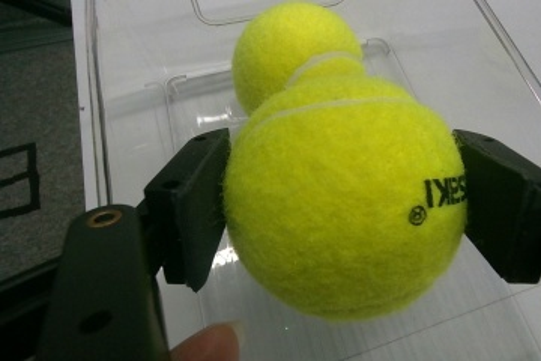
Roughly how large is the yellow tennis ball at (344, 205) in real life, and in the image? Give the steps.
Actual size: about 6.3 cm
Edge pixels: (338, 79), (350, 317)
Size in the image = sqrt((350 - 338)^2 + (317 - 79)^2) = 238 px
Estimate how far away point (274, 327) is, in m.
0.15
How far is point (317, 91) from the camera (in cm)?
8.5
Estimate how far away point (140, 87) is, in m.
0.21
